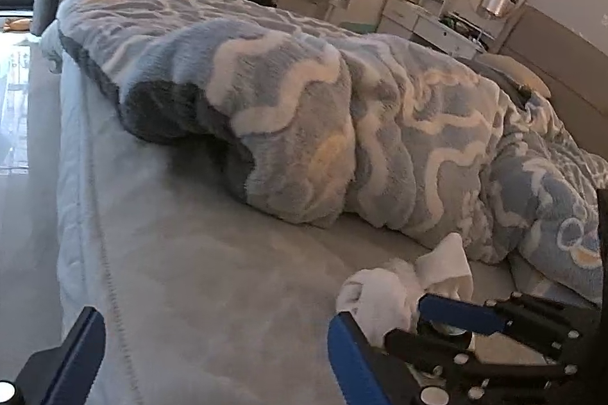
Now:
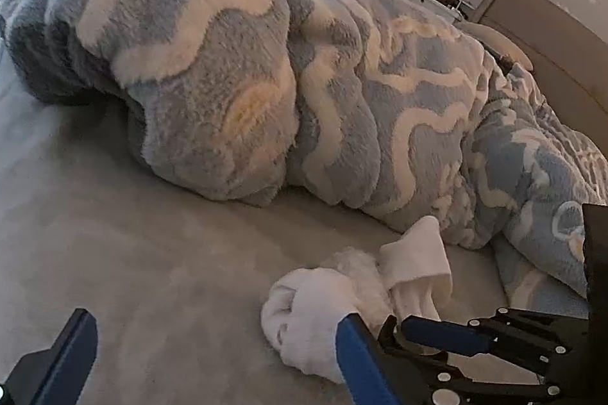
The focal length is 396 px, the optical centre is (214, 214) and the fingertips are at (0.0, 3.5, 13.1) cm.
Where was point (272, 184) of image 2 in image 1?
[334, 210]
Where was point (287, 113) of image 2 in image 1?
[350, 155]
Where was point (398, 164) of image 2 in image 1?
[429, 193]
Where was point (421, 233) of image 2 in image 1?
[447, 246]
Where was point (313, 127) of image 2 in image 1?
[366, 166]
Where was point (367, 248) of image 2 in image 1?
[407, 259]
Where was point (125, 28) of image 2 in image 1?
[243, 93]
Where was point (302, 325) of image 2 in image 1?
[368, 308]
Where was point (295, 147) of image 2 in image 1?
[353, 181]
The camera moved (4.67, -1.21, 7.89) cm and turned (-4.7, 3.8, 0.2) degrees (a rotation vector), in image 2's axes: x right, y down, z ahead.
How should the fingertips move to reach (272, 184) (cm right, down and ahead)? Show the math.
Match in image 1: (334, 210)
Lens distortion: too large to triangulate
Estimated depth ≈ 28.6 cm
Right of the camera = (x − centre x) × depth ÷ focal length = (272 − 214) × 28.6 ÷ 396 = 4.2 cm
Down from the camera = (y − centre y) × depth ÷ focal length = (184 − 214) × 28.6 ÷ 396 = -2.2 cm
From the fingertips = (right, down, depth) − fingertips = (4.2, -2.2, 28.6) − (0.0, 3.5, 13.1) = (4.2, -5.7, 15.5) cm
Is that point where the fingertips would close? no
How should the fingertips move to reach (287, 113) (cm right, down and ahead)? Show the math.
Match in image 1: (350, 155)
Lens distortion: too large to triangulate
Estimated depth ≈ 24.0 cm
Right of the camera ≈ 4.6 cm
Down from the camera ≈ -6.4 cm
From the fingertips = (right, down, depth) − fingertips = (4.6, -6.4, 24.0) − (0.0, 3.5, 13.1) = (4.6, -9.9, 10.9) cm
Is that point where the fingertips would close? no
